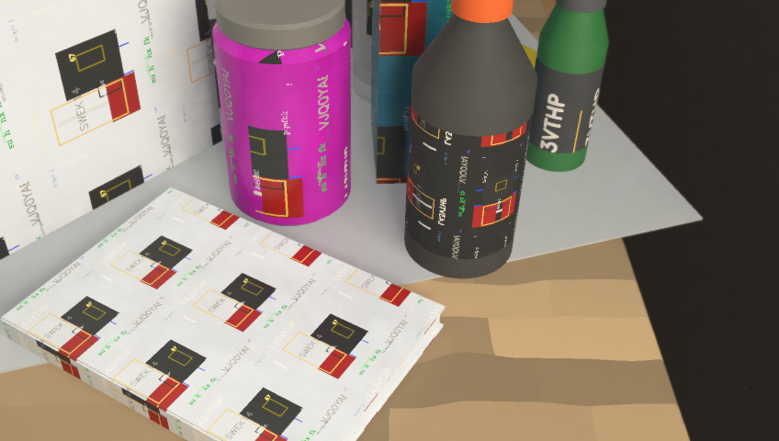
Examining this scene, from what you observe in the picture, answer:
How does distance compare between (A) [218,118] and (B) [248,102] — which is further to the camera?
(A) [218,118]

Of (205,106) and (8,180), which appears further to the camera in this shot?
(205,106)

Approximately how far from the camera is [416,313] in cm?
47.0

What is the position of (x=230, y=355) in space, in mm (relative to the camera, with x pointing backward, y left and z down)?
(-445, 79, 66)

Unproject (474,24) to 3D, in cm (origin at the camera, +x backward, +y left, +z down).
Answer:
(-43.2, -4.1, -9.4)

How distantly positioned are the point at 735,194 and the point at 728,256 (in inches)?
2.64

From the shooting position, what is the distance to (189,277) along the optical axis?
48.6 centimetres

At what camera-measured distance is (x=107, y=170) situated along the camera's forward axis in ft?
1.785

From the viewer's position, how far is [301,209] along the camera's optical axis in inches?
20.84

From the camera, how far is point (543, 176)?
58.9 centimetres

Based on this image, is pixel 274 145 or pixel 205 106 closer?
pixel 274 145

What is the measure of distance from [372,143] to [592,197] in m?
0.151

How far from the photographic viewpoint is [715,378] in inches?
38.76

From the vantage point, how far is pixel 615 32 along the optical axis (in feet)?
4.517

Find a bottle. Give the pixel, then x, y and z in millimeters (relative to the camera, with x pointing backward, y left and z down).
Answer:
[468,141], at (-452, -39, -39)

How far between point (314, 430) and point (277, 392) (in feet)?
0.093

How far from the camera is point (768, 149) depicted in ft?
2.818

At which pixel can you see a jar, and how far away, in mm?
[285, 107], 483 mm

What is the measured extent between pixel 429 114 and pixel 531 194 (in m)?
0.144
